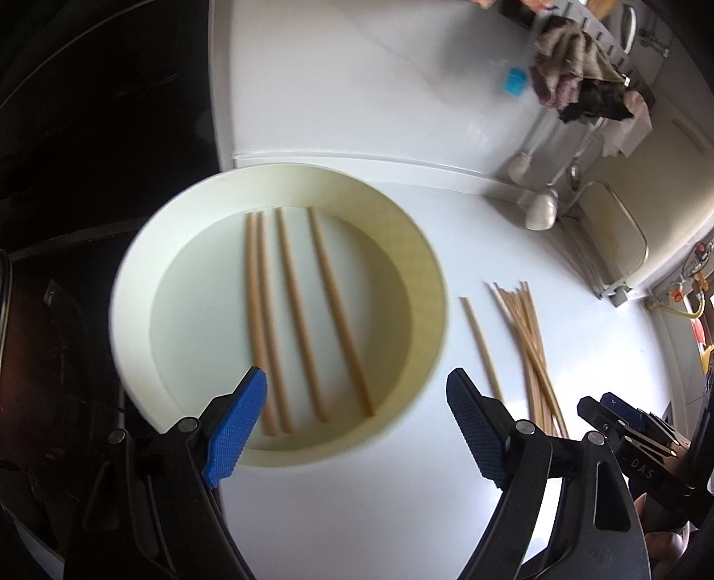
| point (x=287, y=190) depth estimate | 284 millimetres. |
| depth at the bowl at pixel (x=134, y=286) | 184 millimetres. |
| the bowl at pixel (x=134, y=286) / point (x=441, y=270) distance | 272 millimetres. |
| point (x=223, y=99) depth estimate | 219 millimetres. |
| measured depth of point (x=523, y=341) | 302 millimetres. |
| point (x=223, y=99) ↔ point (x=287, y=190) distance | 138 millimetres. |
